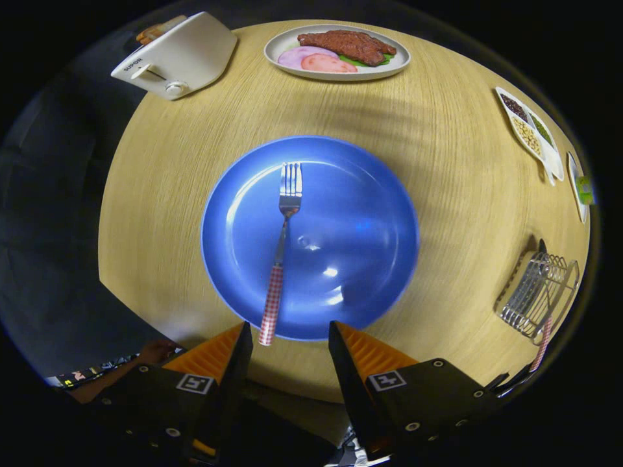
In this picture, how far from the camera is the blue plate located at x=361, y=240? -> 19.4 cm
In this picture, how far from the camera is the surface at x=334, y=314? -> 19.3 cm
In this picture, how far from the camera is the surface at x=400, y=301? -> 19.8 cm
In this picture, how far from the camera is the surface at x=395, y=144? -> 19.4 cm
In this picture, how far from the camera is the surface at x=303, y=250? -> 20.7 cm
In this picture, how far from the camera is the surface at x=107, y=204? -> 28.9 cm
